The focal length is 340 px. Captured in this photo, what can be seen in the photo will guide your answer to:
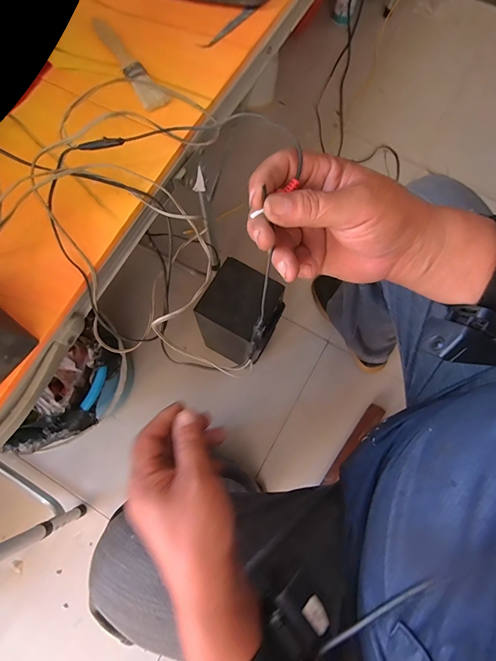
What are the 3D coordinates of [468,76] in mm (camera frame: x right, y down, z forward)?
(740, -853, 1137)

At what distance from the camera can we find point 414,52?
44.96 inches

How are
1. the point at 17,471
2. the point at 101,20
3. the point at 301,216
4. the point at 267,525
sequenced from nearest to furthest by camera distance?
the point at 301,216 → the point at 267,525 → the point at 101,20 → the point at 17,471

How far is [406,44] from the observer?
1154 mm

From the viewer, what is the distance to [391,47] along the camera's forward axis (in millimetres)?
1153

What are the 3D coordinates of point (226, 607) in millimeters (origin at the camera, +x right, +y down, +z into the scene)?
(-14, 184, 225)

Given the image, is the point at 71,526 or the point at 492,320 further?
the point at 71,526

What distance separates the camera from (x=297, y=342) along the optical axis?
2.704 ft

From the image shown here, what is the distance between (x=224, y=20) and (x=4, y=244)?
369mm

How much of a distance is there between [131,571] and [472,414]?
313 millimetres

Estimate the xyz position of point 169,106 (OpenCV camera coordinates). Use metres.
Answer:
(-0.083, -0.236, 0.357)

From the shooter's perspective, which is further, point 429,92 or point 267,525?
point 429,92

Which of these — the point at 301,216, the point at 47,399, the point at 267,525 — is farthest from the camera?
the point at 47,399

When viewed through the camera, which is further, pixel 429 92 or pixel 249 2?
pixel 429 92

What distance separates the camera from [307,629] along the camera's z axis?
0.812 ft

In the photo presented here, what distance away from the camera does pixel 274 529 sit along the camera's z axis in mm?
345

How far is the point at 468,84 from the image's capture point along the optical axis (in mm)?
1135

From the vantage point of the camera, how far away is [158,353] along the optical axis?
80.1 cm

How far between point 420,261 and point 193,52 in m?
0.355

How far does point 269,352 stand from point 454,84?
3.710ft

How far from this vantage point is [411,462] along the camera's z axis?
0.264m

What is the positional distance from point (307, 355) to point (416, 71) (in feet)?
3.511

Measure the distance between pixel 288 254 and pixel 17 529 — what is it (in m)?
0.883
